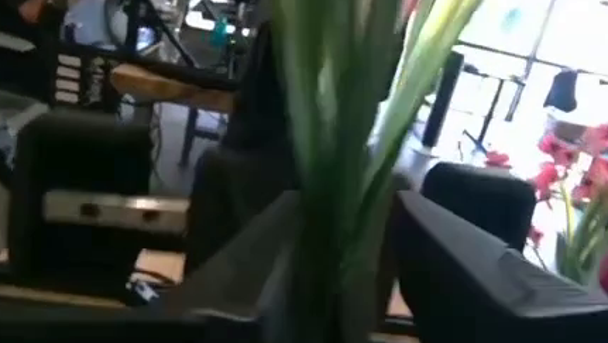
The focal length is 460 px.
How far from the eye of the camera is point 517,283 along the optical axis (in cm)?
6.5

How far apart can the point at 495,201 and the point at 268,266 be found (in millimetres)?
134

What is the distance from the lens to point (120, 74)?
4.919 ft

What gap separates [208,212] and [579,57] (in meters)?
4.749

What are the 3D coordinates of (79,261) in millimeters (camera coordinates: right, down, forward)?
(-83, 33, 173)

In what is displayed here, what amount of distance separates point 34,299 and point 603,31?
472.6 centimetres

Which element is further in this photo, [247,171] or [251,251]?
[247,171]

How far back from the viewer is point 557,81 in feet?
13.503

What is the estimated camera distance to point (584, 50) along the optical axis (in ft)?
13.127

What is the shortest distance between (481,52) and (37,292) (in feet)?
14.413

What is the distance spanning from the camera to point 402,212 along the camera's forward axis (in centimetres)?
9.7

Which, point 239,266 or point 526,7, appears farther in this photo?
point 526,7

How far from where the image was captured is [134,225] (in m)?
0.167

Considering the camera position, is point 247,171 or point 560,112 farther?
point 560,112

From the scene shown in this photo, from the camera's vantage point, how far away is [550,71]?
162.11 inches

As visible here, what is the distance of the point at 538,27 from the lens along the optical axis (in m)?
4.052

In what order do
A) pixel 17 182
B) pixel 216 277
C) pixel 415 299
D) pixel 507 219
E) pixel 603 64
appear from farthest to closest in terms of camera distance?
pixel 603 64
pixel 507 219
pixel 17 182
pixel 415 299
pixel 216 277

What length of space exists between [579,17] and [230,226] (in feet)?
15.620

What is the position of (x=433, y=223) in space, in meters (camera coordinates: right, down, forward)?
(0.024, 0.010, 0.086)

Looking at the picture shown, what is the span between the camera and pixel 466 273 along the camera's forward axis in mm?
69

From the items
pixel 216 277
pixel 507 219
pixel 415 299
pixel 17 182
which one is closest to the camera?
pixel 216 277

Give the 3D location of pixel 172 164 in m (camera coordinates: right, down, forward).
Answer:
(-0.776, -0.046, 2.739)

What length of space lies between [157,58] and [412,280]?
65.41 inches
